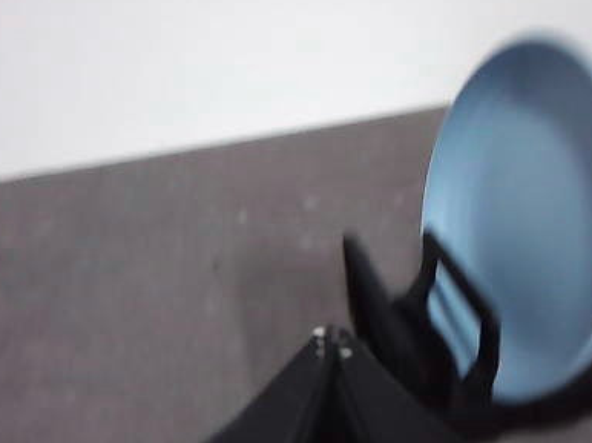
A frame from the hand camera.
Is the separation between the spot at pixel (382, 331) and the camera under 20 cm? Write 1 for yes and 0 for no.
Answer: 0
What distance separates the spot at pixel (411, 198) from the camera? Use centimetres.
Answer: 63.0 cm
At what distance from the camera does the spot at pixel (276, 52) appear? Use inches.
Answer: 31.3 in
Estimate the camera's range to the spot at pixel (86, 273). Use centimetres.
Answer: 58.6 cm
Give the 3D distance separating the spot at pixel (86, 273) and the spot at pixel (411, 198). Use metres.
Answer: 0.288 m
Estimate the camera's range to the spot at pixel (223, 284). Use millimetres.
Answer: 546 mm
